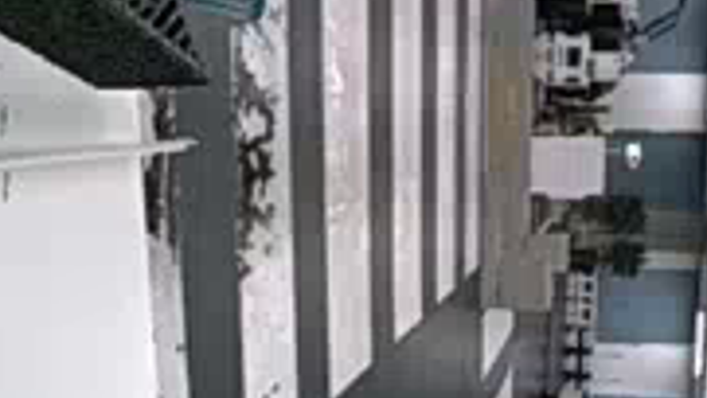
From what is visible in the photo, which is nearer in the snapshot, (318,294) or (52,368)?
(52,368)

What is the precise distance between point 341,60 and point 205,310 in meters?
1.368

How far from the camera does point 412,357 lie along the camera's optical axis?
14.902 ft

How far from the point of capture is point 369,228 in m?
3.736

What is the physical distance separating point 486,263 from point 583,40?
11.261 ft

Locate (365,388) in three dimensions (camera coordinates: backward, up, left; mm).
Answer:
(-3731, -838, -57)

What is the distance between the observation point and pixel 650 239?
1127.7 centimetres

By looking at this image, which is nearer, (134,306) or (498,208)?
(134,306)

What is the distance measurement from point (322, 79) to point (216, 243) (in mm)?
967

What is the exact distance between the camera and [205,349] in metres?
2.352

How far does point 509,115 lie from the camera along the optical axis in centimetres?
715.1

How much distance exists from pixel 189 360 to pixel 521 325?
7.369 m

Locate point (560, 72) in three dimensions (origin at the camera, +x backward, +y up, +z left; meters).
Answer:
(-8.919, 1.346, -2.199)

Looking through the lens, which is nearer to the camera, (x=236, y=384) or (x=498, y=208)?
(x=236, y=384)

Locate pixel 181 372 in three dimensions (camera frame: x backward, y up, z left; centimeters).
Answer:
(-223.2, -44.8, 42.8)

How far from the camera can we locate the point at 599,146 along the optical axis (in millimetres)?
8634

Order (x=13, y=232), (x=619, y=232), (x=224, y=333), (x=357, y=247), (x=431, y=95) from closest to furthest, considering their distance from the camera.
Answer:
(x=13, y=232), (x=224, y=333), (x=357, y=247), (x=431, y=95), (x=619, y=232)

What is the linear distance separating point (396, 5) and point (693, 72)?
8498 mm

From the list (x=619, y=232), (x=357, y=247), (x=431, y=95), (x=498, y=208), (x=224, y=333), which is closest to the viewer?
(x=224, y=333)

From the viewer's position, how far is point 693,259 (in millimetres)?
11096

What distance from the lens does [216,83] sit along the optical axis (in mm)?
2416

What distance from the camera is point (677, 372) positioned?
36.418 ft

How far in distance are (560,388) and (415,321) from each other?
7699 millimetres
